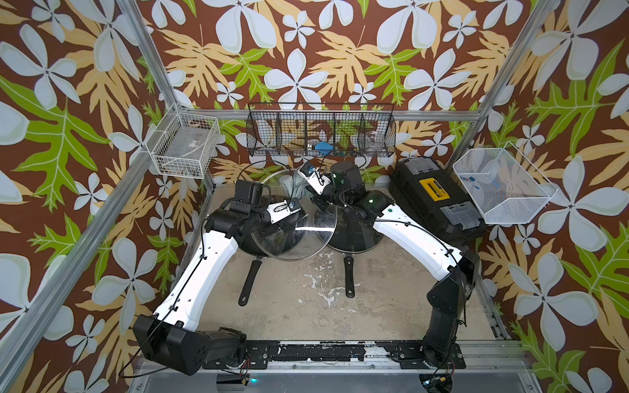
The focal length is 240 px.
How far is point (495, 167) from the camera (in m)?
0.884
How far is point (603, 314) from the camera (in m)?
0.545
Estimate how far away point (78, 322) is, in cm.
55.2
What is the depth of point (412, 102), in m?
0.928
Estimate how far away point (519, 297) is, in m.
0.789
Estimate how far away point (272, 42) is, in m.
0.768
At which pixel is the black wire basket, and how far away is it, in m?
(352, 130), 0.989 m
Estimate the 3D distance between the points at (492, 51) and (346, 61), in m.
0.483
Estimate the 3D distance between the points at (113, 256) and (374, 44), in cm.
100.0
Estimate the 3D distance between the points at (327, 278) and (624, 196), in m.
0.789
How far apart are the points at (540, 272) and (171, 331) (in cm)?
95.5
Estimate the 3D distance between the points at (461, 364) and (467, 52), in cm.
100.5
